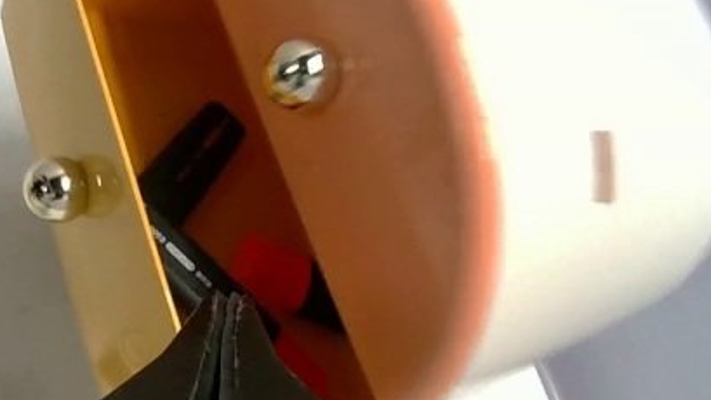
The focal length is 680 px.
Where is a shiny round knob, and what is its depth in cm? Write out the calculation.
Pixel: (299, 70)
Edge pixels: (265, 74), (332, 74)
Apparent size = 332 − 265 = 67 px
Real size ≈ 2.1 cm
Distance from the camera = focal length × real size / apparent size = 680 × 2.1 / 67 = 21.3 cm
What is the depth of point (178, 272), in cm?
25.6
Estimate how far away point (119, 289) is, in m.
0.23
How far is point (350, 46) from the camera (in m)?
0.20
